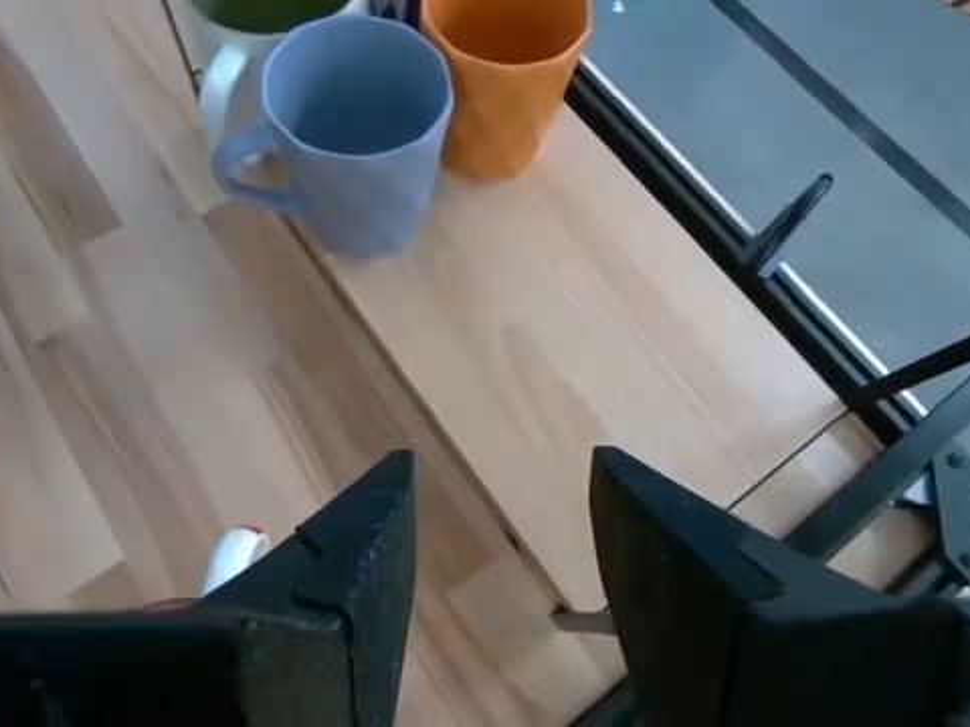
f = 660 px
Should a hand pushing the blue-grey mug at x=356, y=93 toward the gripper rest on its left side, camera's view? yes
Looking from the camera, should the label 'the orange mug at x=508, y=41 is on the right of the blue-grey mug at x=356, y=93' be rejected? no
